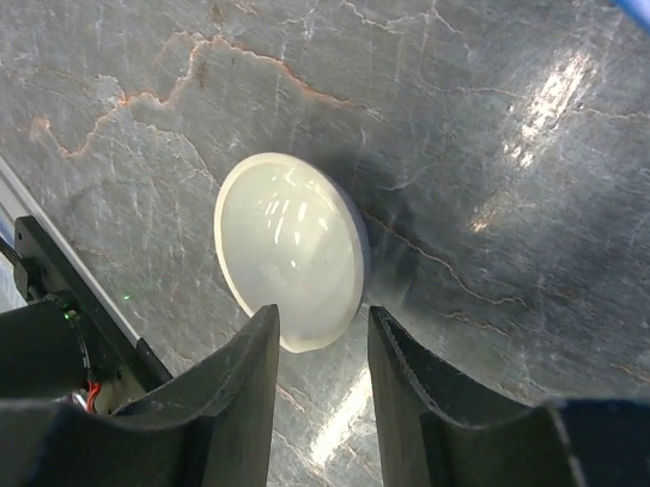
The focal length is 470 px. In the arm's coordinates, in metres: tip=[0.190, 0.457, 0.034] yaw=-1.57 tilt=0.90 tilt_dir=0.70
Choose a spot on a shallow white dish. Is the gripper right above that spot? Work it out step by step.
Shallow white dish: pixel (291, 238)
Spot straight below the gripper: (324, 316)
Offset right in the image ≈ -0.015 m
Offset up in the image ≈ 0.023 m
Image right, in the arm's axes = (cos(yaw), sin(yaw)) = (cos(-1.57), sin(-1.57)) = (0.001, -1.000)
Image up, in the arm's axes = (-sin(yaw), cos(yaw)) = (1.000, 0.001)
Move = offset right × image right + offset up × image up = -0.015 × (0.001, -1.000) + 0.023 × (1.000, 0.001) = (0.023, 0.015) m
New position = tip + move = (0.190, 0.457) + (0.023, 0.015) = (0.213, 0.472) m
Distance to move = √(0.023² + 0.015²) = 0.027 m
Lined up (within 0.02 m)? 0.027 ≥ 0.02, so no
